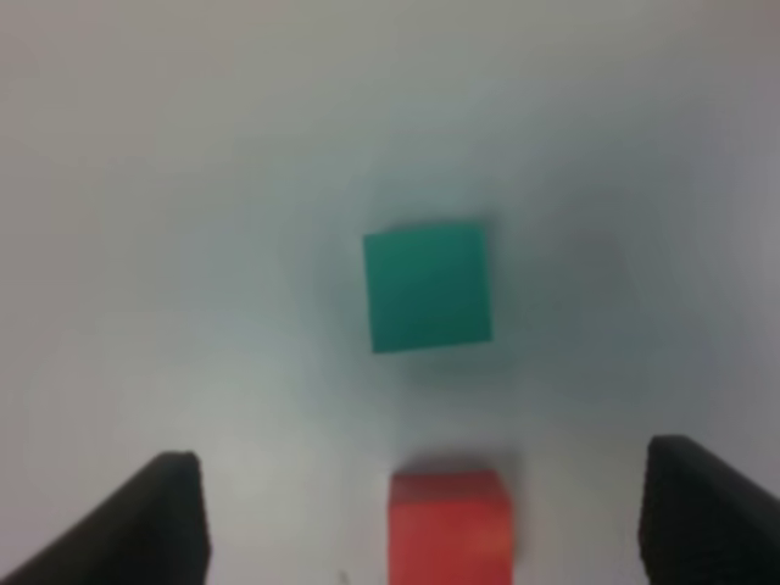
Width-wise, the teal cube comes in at 3.7 cm.
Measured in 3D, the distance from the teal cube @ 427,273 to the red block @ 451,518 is 7.7 cm.
